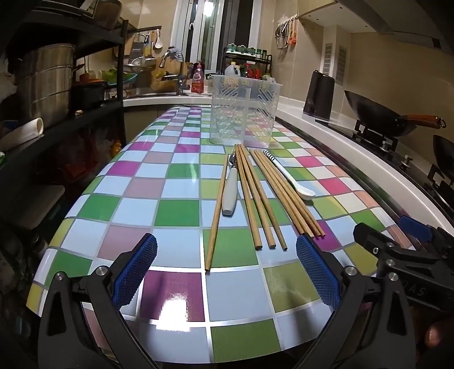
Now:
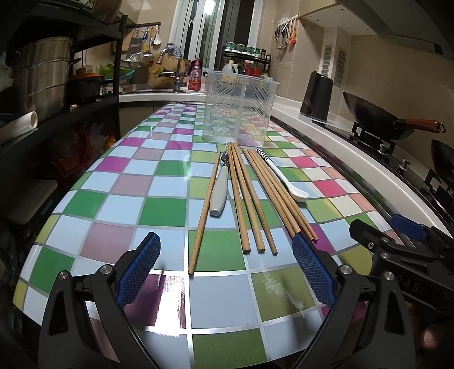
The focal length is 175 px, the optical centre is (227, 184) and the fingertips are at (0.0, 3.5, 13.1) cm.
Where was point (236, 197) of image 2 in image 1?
[246, 196]
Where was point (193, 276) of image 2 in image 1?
[210, 272]
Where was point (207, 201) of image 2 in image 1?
[219, 202]
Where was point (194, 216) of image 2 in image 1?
[207, 216]
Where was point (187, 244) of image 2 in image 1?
[203, 242]
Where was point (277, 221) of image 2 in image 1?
[285, 219]
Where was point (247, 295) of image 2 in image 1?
[261, 288]
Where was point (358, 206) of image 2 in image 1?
[362, 202]
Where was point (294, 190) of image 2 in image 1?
[301, 189]
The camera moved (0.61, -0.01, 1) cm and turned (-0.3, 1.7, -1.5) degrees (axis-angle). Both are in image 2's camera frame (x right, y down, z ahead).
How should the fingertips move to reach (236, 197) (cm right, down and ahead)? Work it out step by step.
Match in image 1: (246, 196)
Lens distortion: small
With the camera's turn undone = (246, 196) rotated by (0.3, -1.7, 1.5) degrees = (240, 195)
Disparity in x = 240 - 236 = 4 px, too small to triangulate
Depth ~ 20.2 cm
Right of the camera = (x - centre x) * depth / focal length = (236 - 227) * 20.2 / 175 = 1.0 cm
Down from the camera = (y - centre y) * depth / focal length = (197 - 184) * 20.2 / 175 = 1.5 cm
From the fingertips = (right, down, depth) - fingertips = (1.0, 1.5, 20.2) - (0.0, 3.5, 13.1) = (1.0, -2.0, 7.1) cm
Between the fingers? no
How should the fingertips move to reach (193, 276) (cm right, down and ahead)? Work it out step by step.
Match in image 1: (210, 272)
Lens distortion: too large to triangulate
Depth ~ 12.0 cm
Right of the camera ~ -2.6 cm
Down from the camera ~ 7.1 cm
From the fingertips = (right, down, depth) - fingertips = (-2.6, 7.1, 12.0) - (0.0, 3.5, 13.1) = (-2.6, 3.6, -1.1) cm
Between the fingers? no
